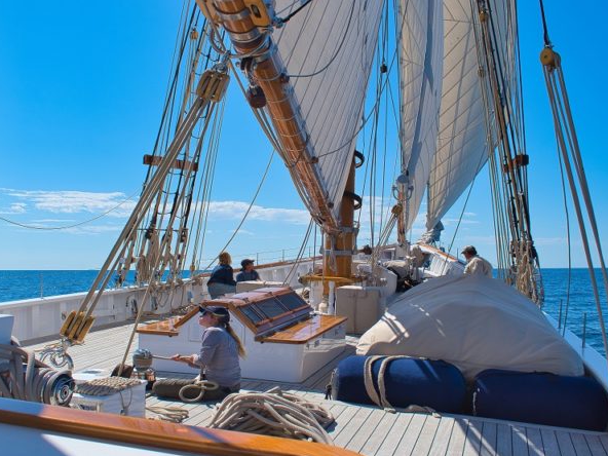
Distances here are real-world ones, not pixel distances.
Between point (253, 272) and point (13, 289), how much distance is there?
2164 inches

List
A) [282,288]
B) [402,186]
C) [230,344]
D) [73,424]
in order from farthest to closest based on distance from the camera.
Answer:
[402,186], [282,288], [230,344], [73,424]

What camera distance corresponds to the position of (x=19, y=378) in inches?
119

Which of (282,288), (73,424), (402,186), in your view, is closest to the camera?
(73,424)

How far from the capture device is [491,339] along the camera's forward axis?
4805 mm

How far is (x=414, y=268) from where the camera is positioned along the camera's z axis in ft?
53.3

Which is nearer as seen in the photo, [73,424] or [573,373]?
[73,424]

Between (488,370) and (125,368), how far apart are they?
2951 mm

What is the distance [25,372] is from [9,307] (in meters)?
4.81

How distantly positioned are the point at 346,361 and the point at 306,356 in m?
1.01

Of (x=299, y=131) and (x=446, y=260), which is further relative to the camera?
(x=446, y=260)

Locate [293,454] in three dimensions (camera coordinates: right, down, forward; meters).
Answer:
(-0.02, 0.48, 1.35)

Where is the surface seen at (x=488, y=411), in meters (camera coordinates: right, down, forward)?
(1.28, 1.27, 4.42)

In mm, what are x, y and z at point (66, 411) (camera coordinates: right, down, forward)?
(-628, 484, 1656)

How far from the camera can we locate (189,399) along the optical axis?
486 centimetres

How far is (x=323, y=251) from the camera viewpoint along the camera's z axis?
9744 millimetres

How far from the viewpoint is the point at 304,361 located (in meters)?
5.91

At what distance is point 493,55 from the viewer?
8556mm

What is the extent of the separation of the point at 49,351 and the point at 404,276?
1173cm

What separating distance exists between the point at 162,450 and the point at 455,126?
61.1 ft

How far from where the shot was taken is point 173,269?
33.1 feet

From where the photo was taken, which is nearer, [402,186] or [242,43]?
[242,43]

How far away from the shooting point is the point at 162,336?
20.5 ft
